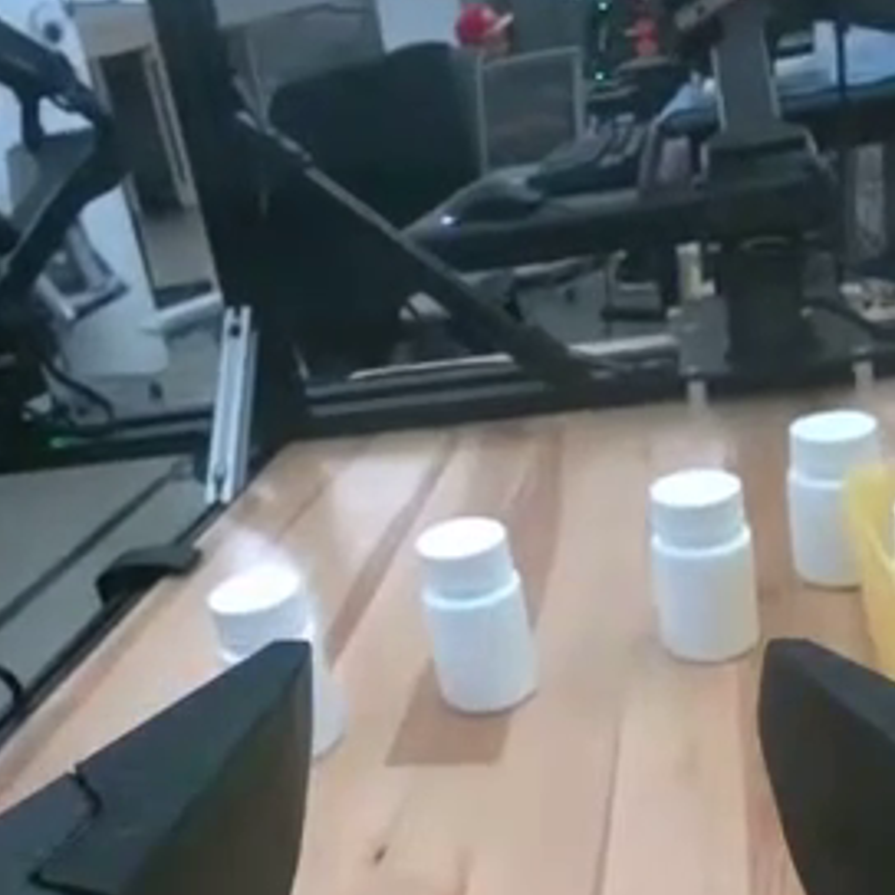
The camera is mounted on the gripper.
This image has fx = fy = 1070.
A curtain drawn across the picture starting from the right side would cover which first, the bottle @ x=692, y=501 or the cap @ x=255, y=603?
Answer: The bottle.
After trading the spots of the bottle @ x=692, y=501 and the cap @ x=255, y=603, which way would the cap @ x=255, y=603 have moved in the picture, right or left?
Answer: Right.
